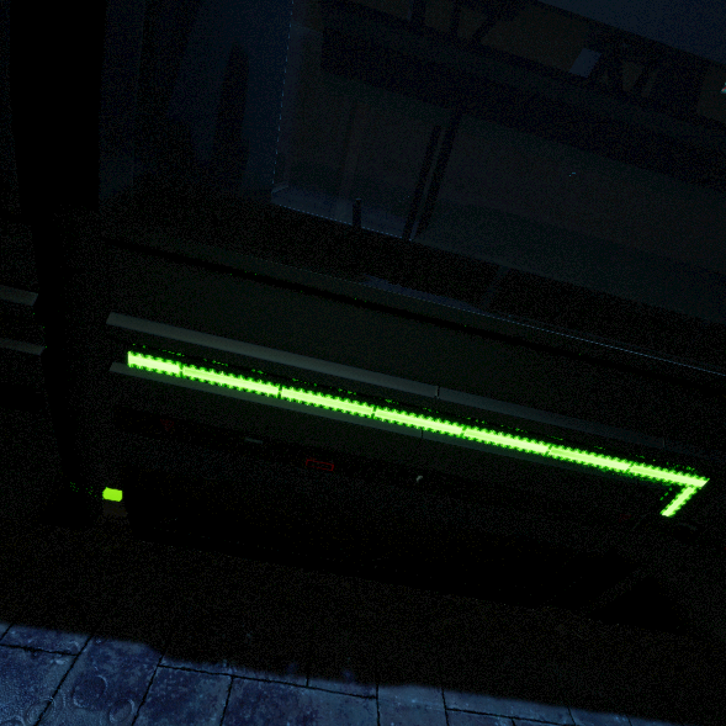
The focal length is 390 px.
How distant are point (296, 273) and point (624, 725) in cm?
340

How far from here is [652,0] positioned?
1601 millimetres

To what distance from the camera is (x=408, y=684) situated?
235 cm

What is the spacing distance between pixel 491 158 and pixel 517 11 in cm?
2458

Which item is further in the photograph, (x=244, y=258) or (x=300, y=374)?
(x=300, y=374)

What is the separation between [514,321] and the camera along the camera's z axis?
1.87 meters

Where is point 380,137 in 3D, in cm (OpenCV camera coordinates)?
(96, -1290, 2296)

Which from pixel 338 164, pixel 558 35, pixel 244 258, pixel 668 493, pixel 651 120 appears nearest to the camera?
pixel 244 258

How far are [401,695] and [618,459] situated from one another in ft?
6.13

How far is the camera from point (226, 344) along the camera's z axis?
1.92 meters

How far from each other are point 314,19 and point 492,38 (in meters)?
9.34

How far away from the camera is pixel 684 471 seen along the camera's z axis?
2.28 m

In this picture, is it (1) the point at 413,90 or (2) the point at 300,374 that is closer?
(2) the point at 300,374

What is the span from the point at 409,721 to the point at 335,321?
2.28 meters

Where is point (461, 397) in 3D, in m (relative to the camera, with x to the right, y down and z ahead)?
(0.51, 0.18, 2.04)

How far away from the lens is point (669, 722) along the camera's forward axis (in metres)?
2.54

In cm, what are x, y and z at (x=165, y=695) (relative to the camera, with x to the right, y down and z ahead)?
(-103, 174, 201)

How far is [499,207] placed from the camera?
24498 mm

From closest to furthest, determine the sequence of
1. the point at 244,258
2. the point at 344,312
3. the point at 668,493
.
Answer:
the point at 244,258, the point at 344,312, the point at 668,493

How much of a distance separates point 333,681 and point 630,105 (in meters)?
3.55

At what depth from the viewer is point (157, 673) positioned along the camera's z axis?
2.09 meters

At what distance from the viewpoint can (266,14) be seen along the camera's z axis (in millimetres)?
2785

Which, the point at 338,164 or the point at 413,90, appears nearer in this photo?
the point at 413,90
